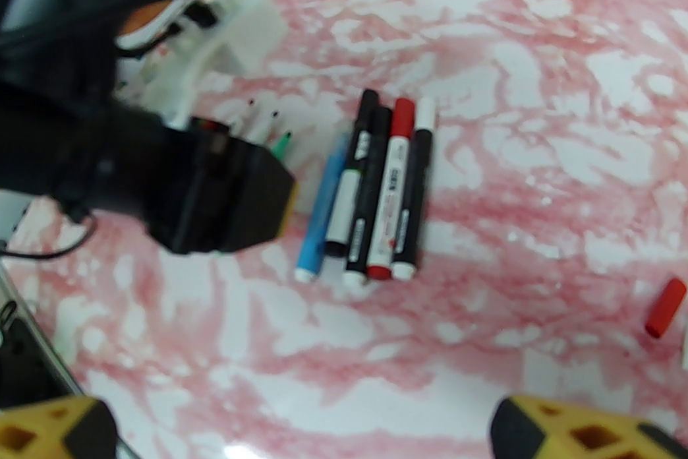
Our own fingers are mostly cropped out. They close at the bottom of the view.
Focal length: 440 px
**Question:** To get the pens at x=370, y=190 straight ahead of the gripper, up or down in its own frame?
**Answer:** To aim directly at the pens at x=370, y=190, the end effector must shift, in its own frame, down.

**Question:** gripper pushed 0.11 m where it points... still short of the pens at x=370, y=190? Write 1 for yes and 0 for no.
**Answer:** 1

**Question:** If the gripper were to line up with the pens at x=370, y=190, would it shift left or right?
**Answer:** Right, that's it.

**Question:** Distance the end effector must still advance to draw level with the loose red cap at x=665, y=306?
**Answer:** 8.7 cm more.

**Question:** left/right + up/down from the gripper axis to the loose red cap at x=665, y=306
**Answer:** The gripper should go 21.9 cm right and 5.1 cm down.

